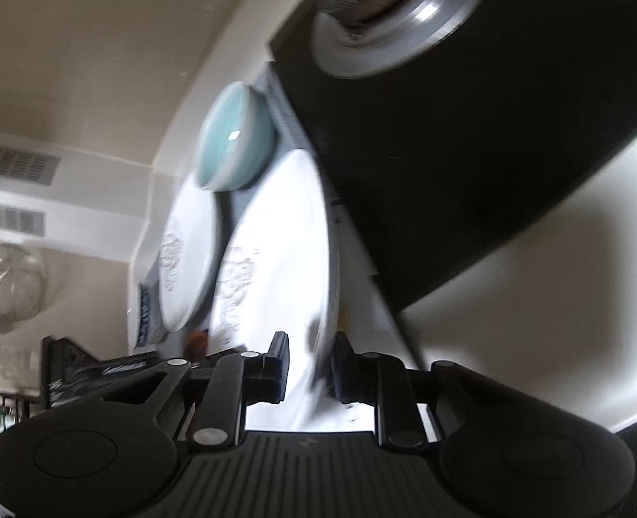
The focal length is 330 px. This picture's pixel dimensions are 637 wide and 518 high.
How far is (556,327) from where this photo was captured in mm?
115

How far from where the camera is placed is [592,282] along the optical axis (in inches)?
4.09

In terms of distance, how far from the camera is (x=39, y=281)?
46.6cm

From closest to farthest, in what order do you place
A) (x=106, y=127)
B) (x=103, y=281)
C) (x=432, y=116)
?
1. (x=432, y=116)
2. (x=106, y=127)
3. (x=103, y=281)

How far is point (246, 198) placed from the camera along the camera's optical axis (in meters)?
0.34

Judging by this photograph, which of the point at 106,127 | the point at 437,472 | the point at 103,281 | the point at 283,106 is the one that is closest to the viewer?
the point at 437,472

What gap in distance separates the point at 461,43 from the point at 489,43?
2.0 cm

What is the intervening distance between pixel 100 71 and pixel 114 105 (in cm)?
7.7

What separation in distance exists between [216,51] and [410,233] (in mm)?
468

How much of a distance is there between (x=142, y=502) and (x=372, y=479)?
0.04 m

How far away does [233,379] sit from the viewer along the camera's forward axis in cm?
8.1

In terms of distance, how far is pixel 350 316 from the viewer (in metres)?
0.20

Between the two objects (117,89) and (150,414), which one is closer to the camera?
(150,414)

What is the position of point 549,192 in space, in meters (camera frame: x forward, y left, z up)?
(0.122, -0.103, 0.029)

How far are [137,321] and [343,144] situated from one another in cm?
41.7

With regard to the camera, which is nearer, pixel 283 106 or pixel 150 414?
pixel 150 414

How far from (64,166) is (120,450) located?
2.153 ft

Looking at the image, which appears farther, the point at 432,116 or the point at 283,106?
the point at 283,106

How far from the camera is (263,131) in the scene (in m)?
0.29

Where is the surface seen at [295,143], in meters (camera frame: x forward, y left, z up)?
(0.275, 0.019, 0.099)

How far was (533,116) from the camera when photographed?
4.99 inches

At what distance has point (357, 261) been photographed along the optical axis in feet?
0.65

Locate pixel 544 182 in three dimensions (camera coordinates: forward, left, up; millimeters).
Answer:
(124, -102, 34)
